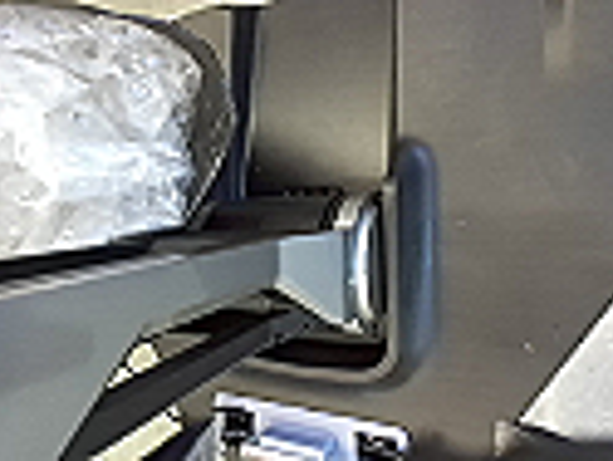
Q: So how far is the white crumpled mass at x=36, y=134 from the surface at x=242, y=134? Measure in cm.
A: 31.0
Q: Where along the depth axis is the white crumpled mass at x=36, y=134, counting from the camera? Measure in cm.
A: 23.8
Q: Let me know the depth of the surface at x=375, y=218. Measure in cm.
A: 37.4
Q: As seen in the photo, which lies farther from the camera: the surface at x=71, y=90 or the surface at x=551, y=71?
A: surface at x=551, y=71
